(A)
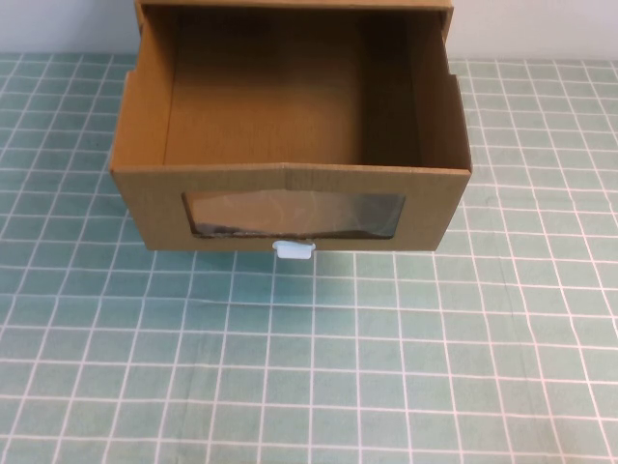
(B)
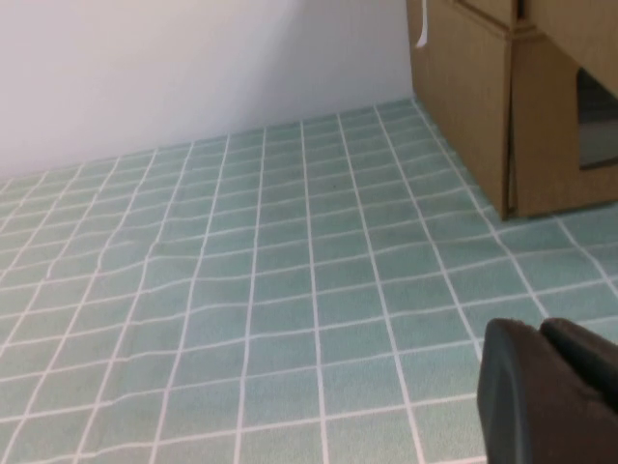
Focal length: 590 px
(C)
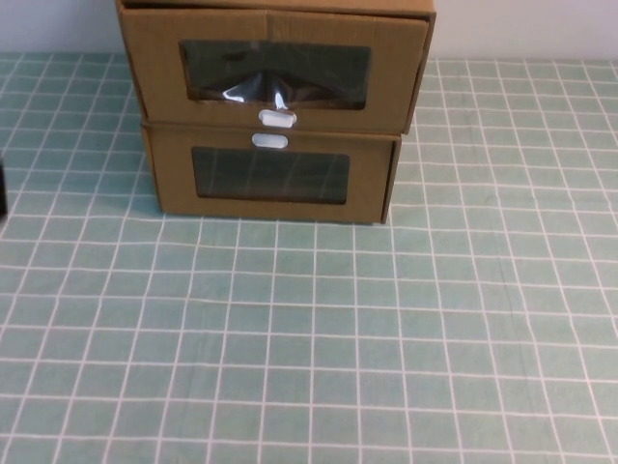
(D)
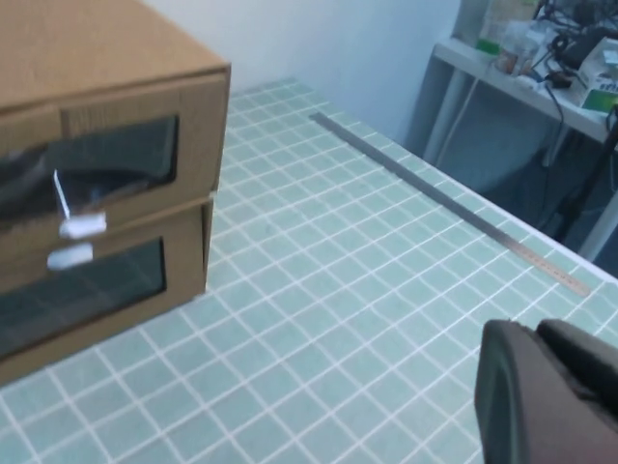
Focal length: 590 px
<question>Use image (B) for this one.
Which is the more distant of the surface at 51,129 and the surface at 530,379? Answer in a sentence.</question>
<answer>My answer is the surface at 51,129.</answer>
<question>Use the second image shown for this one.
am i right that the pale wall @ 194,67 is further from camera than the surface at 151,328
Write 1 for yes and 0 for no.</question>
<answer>1</answer>
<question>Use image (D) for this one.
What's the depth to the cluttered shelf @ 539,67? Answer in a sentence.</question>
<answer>The cluttered shelf @ 539,67 sits about 1280 mm away.</answer>
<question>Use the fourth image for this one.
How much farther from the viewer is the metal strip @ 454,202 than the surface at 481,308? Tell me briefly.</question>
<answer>Close to 155 mm.</answer>
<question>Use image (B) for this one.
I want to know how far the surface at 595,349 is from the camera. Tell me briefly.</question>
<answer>Maybe 101 mm.</answer>
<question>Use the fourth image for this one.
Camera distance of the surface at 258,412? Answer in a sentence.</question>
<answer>It's roughly 564 mm from the lens.</answer>
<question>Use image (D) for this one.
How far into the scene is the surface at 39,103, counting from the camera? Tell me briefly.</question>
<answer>Estimated at 400 mm.</answer>
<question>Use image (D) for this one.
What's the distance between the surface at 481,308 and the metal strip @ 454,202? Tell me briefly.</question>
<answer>About 207 mm, straight-line.</answer>
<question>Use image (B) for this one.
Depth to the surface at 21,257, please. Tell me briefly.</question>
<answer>631 mm, roughly.</answer>
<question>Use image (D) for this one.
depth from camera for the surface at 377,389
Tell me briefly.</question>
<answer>About 604 mm from the camera.</answer>
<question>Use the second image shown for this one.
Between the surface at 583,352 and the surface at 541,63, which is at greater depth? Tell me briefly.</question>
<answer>The surface at 541,63.</answer>
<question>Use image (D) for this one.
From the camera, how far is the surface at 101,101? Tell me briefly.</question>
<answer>422 mm from the camera.</answer>
